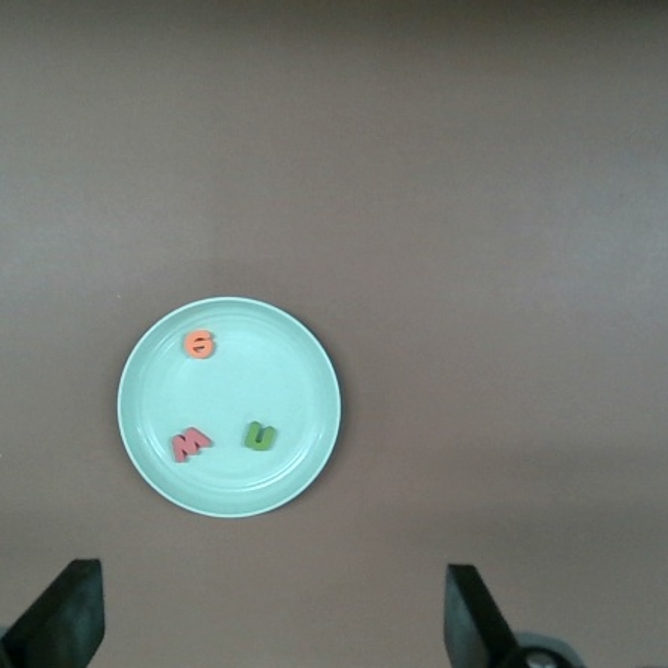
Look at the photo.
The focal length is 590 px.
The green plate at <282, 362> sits thirty-seven centimetres from the gripper's fingertips.
